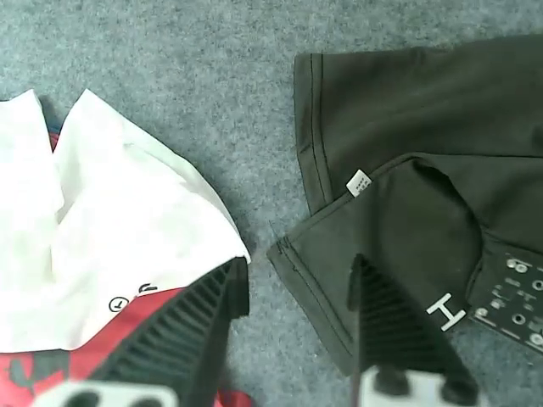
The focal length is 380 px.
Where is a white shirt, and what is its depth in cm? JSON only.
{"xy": [111, 220], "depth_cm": 22.6}
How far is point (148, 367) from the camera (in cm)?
8.3
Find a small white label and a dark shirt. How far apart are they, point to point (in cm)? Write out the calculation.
Small white label: pixel (361, 181), depth ≈ 25.9 cm
Dark shirt: pixel (407, 94), depth ≈ 25.8 cm
Gap in the image plane ≈ 6.6 cm
Depth gap = 25.9 − 25.8 = 0.1 cm
Total distance = √(gap in the image plane² + depth gap²) = √(6.6² + 0.1²) = 6.6 cm
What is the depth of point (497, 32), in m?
0.255
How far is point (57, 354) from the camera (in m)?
0.239
